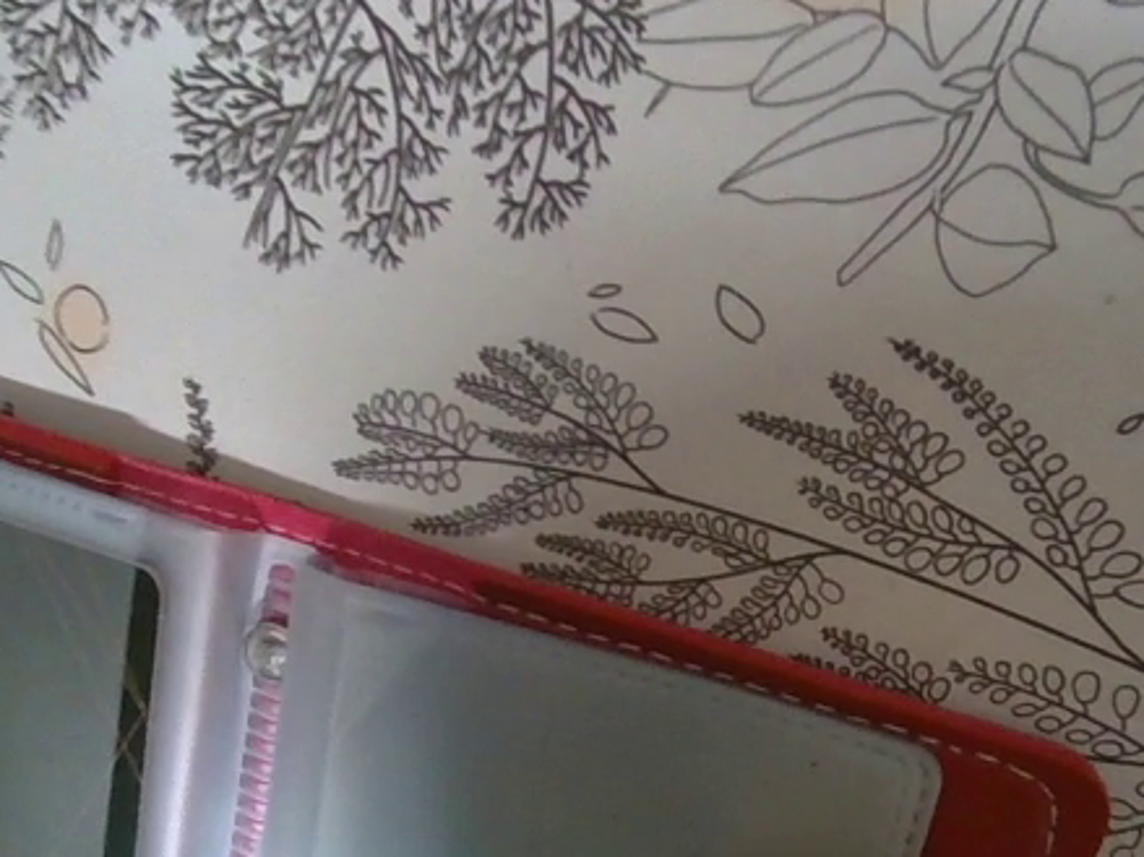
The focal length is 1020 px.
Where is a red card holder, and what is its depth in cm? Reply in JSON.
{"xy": [1007, 837], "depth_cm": 8.8}
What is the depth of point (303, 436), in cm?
10.5
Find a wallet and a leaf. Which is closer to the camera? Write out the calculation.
Wallet: at (87, 702), depth ≈ 11.0 cm
Leaf: at (874, 141), depth ≈ 8.2 cm
Compare the depths: 8.2 < 11.0
Closer: leaf
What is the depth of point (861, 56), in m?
0.081
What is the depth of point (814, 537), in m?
0.089
